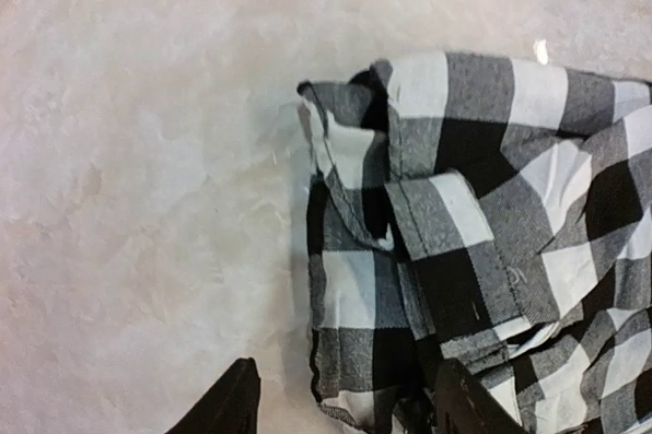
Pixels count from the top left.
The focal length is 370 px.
Say whether the arm needs to shift left or right to align with the cloth at pixel (503, 206). Tell me briefly.
Answer: Easy: right.
Estimate how much forward motion is left before the fingertips draw level with the cloth at pixel (503, 206). Tell me briefly.
Answer: Estimated 9.0 cm.
Tell me whether the cloth at pixel (503, 206) is above or below the gripper axis in the wrist view, and how far. Tell me briefly.
Answer: You need 0.6 cm up.
